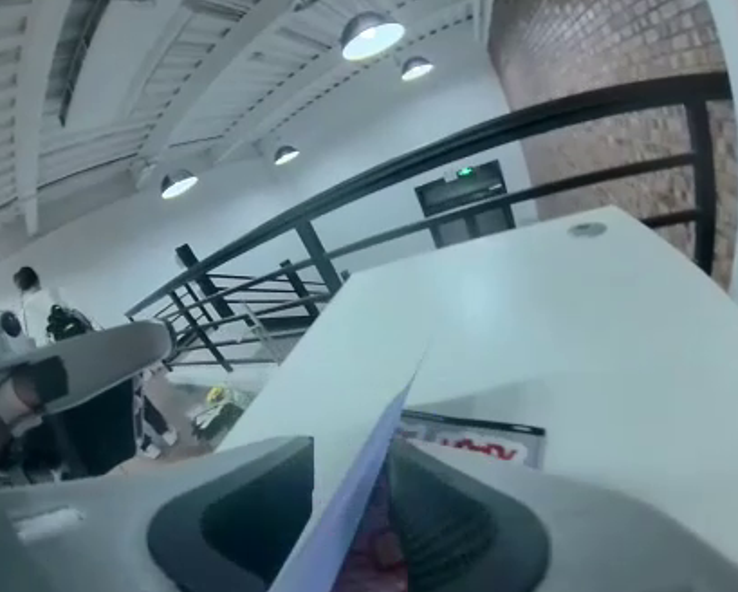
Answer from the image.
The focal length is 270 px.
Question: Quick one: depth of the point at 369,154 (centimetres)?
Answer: 566.6

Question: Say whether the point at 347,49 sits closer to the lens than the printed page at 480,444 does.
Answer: No

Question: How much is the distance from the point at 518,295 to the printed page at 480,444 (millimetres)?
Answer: 218

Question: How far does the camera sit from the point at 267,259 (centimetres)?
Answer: 525.3

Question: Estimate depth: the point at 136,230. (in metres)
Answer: 3.394

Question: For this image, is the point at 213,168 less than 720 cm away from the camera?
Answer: Yes

